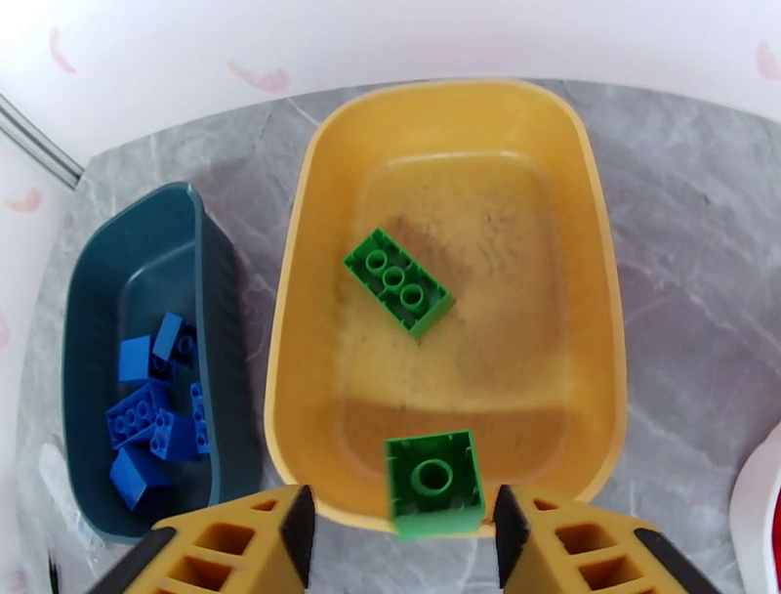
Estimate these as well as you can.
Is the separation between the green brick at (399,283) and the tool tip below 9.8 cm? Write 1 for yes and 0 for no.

0

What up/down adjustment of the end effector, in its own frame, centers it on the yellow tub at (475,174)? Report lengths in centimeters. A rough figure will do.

4 cm up

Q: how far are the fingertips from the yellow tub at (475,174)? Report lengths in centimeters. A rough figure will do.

23 cm

